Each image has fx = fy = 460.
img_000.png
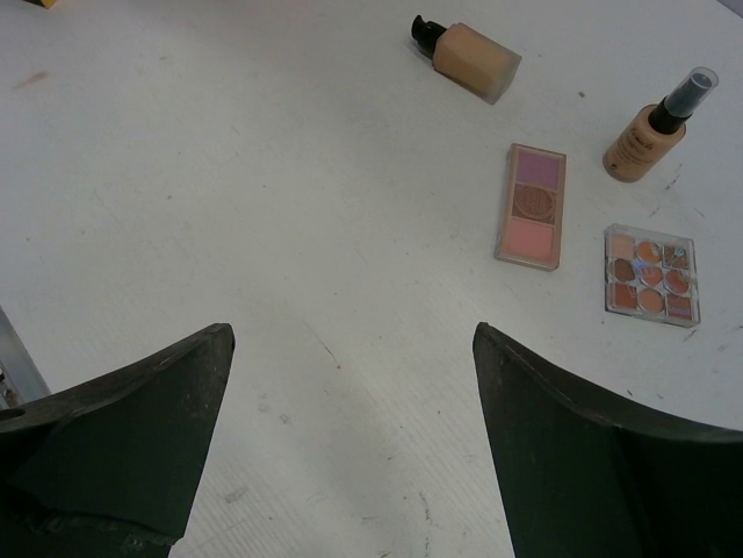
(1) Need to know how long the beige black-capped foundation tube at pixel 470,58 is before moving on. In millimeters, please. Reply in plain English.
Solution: Probably 101 mm.
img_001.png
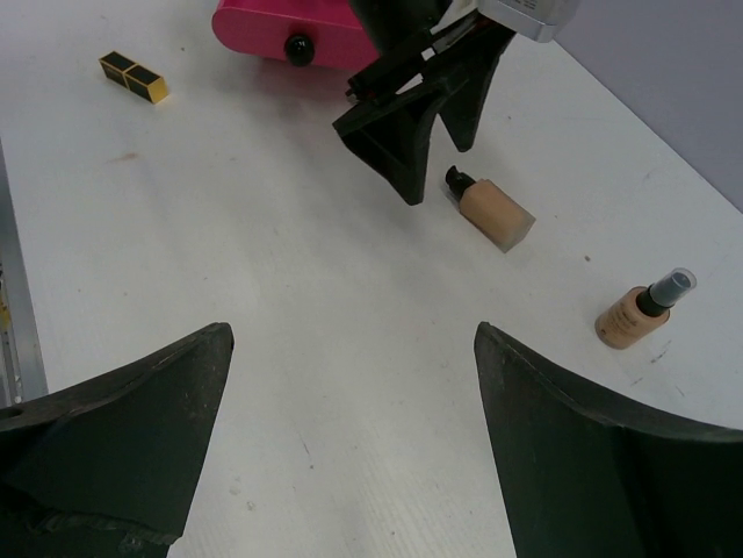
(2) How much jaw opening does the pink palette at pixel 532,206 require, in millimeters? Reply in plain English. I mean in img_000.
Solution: The pink palette at pixel 532,206: about 44 mm.
